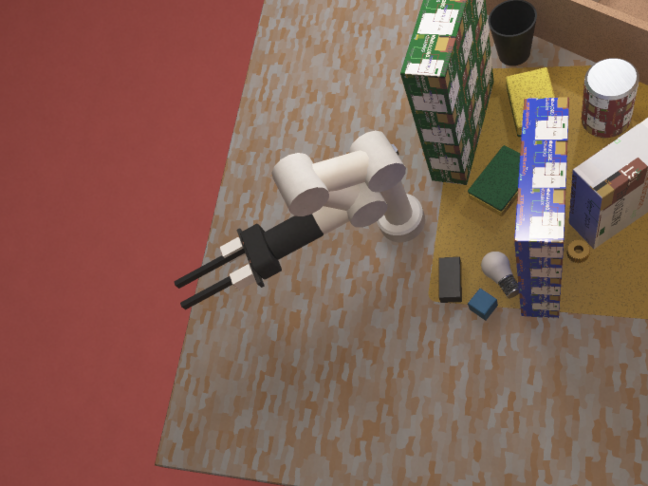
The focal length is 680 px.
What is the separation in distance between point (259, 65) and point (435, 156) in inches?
18.69

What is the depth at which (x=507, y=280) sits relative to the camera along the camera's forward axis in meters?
1.001

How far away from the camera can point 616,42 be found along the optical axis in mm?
1068

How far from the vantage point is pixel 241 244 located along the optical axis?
1.005 metres

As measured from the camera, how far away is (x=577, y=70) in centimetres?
114.5

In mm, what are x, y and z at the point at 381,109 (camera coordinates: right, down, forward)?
(104, -240, 1227)

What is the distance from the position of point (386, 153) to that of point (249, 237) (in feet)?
0.767

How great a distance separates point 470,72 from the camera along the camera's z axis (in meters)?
0.997

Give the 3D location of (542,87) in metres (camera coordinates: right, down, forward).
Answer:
(0.356, -0.253, 1.114)

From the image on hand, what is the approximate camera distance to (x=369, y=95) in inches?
49.12

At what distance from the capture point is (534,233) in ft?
2.503

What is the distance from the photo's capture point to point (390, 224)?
108.8cm

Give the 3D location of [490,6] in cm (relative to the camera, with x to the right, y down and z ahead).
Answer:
(29.6, -42.2, 121.9)

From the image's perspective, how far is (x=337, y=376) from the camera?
1047 mm

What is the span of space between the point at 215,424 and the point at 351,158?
47.5 cm

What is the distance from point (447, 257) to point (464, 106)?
0.228 meters

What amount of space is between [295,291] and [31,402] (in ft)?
3.822
